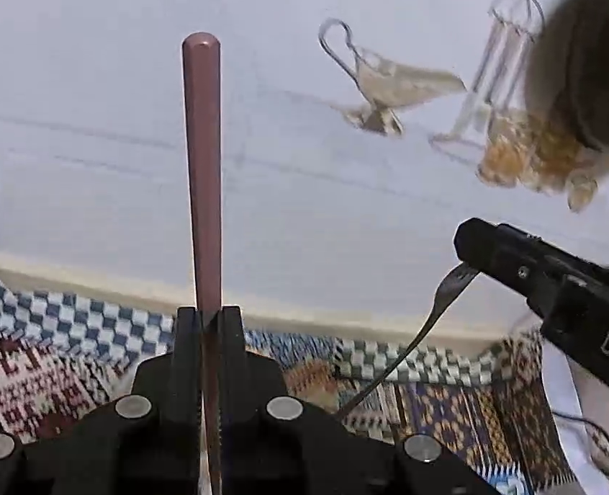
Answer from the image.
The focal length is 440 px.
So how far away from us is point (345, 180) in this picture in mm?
380 millimetres
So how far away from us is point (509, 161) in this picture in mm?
393 millimetres
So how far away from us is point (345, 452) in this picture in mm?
71 millimetres
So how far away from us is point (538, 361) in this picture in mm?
439 millimetres
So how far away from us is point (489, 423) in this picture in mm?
483 millimetres
